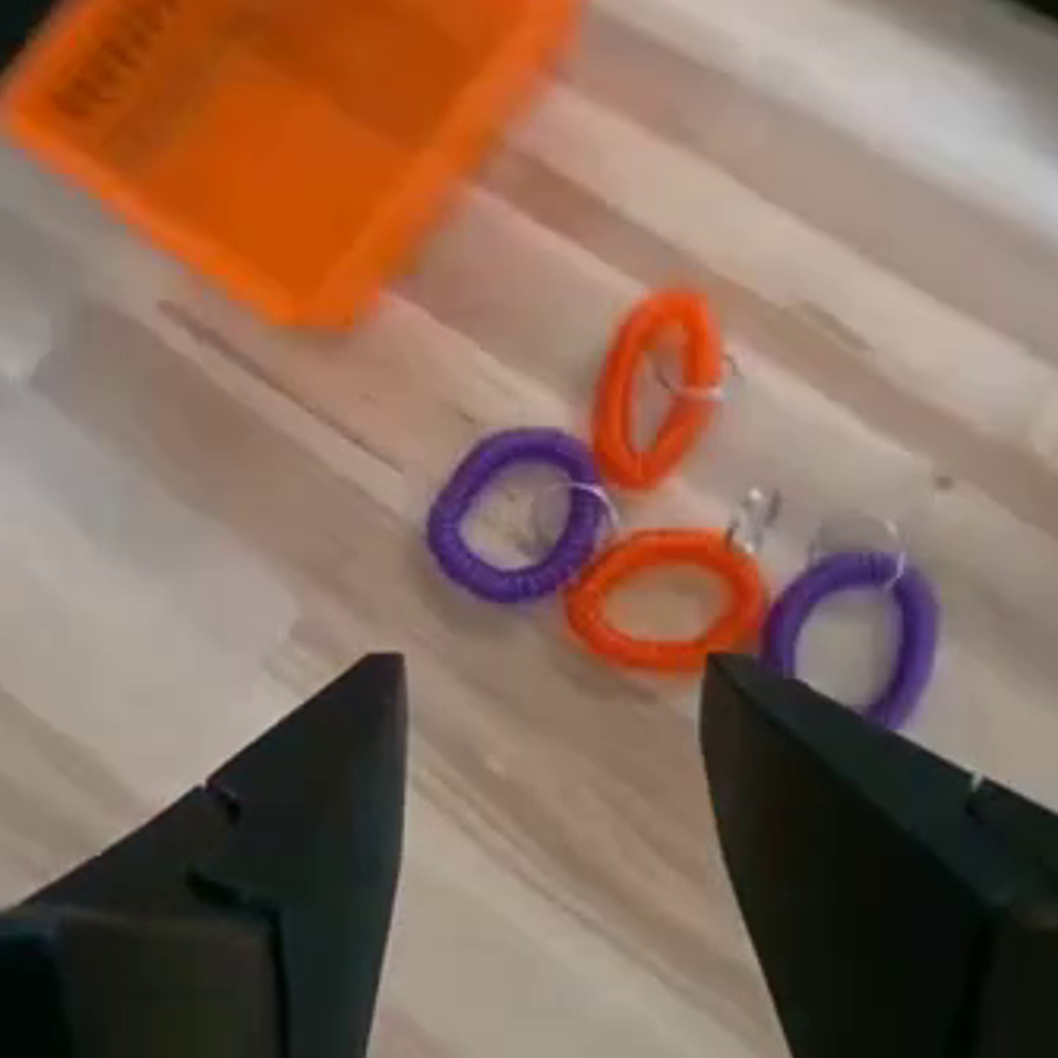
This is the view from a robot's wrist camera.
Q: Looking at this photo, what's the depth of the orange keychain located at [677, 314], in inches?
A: 12.3 inches.
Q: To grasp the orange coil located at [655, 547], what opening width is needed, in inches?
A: 1.6 inches.
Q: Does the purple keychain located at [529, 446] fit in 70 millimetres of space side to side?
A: Yes.
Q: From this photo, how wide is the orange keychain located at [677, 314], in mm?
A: 34 millimetres.
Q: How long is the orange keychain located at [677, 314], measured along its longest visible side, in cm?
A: 6.2 centimetres.
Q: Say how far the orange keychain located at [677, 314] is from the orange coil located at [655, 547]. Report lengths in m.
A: 0.072 metres.
